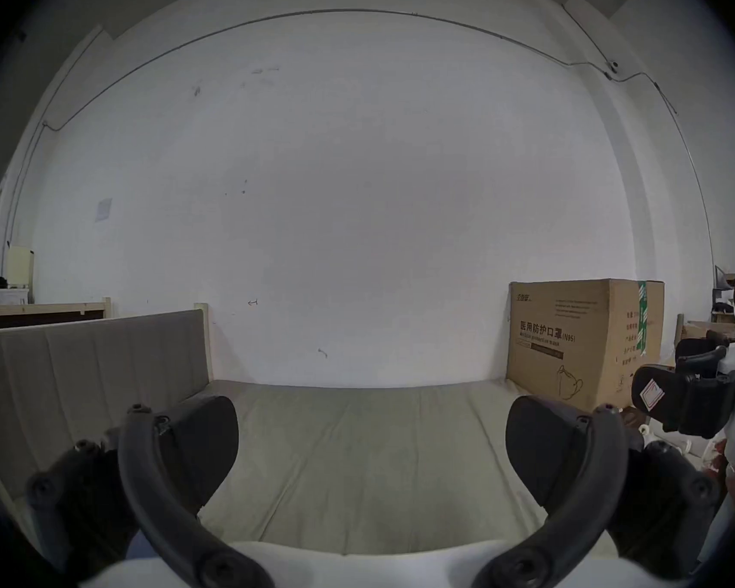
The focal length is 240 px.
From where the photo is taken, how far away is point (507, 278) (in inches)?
43.94

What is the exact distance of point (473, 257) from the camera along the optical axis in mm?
1108

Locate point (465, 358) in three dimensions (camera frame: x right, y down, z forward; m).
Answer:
(0.479, 0.320, 1.116)

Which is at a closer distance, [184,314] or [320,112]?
[184,314]

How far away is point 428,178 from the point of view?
1.09 metres

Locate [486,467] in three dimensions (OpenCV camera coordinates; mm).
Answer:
(299, 447, 476)

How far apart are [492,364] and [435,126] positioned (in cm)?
129.4

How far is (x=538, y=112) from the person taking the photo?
1075mm

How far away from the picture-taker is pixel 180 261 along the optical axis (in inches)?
41.63

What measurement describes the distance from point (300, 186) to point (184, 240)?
697 millimetres

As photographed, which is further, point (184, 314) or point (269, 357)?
point (269, 357)

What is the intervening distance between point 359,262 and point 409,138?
0.70m

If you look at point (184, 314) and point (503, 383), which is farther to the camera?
point (503, 383)

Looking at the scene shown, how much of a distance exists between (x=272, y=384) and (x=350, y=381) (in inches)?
14.97

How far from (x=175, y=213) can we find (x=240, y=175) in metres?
0.45

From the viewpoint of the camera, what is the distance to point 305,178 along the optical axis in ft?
3.53

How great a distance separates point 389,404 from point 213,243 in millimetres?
1118

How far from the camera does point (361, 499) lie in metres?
0.41

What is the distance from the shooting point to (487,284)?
43.86 inches

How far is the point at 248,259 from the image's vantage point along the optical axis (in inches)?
42.29

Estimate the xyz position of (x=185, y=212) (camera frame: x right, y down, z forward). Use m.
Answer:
(-1.000, -0.438, 1.053)
